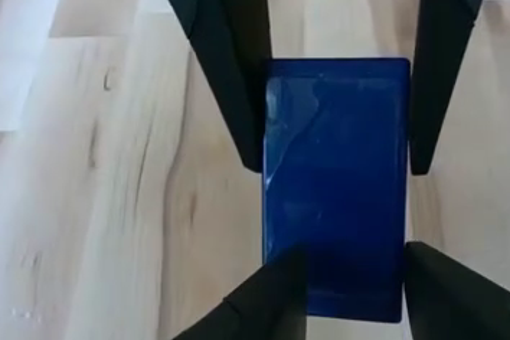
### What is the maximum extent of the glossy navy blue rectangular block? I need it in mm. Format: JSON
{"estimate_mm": 59}

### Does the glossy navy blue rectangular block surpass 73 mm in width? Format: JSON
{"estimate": false}

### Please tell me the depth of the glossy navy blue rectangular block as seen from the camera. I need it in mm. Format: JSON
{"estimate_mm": 105}

